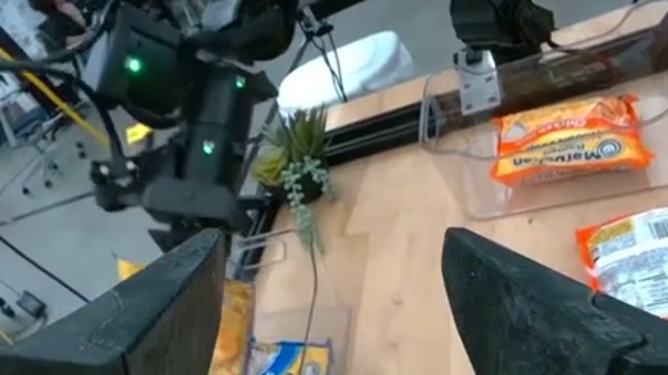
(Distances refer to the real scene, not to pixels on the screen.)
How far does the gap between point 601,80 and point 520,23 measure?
118 millimetres

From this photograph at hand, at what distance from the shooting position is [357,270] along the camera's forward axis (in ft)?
1.827

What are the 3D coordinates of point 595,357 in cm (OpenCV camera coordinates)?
(3.3, 2.1, 6.6)

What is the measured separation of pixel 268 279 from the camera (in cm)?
61.4

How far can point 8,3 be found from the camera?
4378 mm

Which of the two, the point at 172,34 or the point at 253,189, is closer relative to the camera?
the point at 172,34

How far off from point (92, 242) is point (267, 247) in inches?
106.13

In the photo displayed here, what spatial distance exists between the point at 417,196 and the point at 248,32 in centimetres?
31.2

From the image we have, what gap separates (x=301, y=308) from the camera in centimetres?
55.3

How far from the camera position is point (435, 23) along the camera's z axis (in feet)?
9.422

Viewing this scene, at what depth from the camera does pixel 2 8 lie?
14.407ft

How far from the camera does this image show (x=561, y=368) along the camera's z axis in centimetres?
7.3

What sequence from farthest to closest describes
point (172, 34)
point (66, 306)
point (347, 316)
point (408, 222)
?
point (66, 306)
point (408, 222)
point (347, 316)
point (172, 34)

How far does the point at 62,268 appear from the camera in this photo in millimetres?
2880

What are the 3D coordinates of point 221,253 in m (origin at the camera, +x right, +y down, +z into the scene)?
(-0.023, 0.013, 0.098)

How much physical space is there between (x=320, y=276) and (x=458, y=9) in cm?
34.5

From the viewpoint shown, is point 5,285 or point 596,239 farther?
point 5,285

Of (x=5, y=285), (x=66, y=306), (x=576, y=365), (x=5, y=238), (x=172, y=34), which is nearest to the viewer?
(x=576, y=365)

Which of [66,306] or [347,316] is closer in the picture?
[347,316]

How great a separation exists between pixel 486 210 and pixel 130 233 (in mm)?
2654

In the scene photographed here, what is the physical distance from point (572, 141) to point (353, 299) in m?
0.261

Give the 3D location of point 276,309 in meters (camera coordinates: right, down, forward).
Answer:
(-0.067, 0.140, 0.569)

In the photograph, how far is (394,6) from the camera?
131.29 inches
